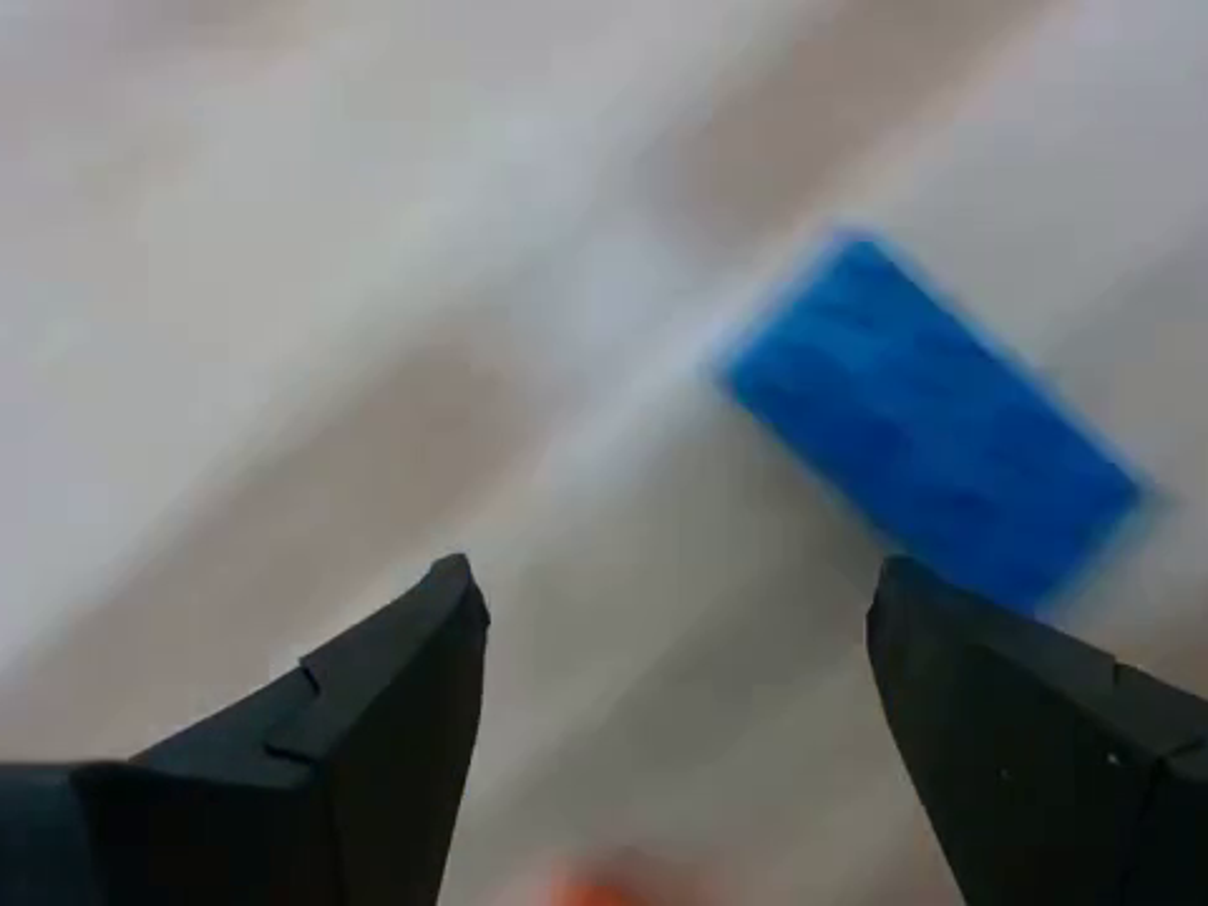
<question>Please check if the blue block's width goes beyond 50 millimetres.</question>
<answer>Nope.</answer>
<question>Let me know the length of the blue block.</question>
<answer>Around 59 millimetres long.</answer>
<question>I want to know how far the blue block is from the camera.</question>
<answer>The camera is 120 millimetres from the blue block.</answer>
